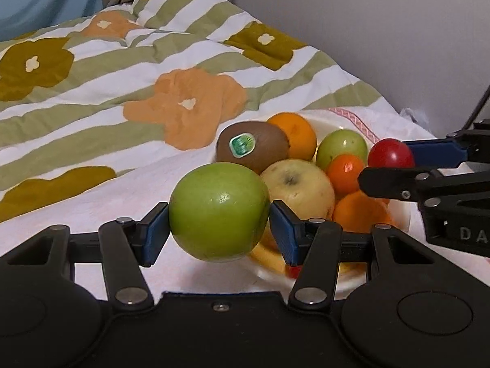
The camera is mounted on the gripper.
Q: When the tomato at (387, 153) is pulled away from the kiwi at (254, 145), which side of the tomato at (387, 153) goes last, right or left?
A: left
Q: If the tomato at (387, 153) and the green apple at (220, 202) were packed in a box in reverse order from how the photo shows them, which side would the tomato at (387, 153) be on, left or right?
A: left
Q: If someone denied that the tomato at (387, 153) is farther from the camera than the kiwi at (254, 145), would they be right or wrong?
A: right
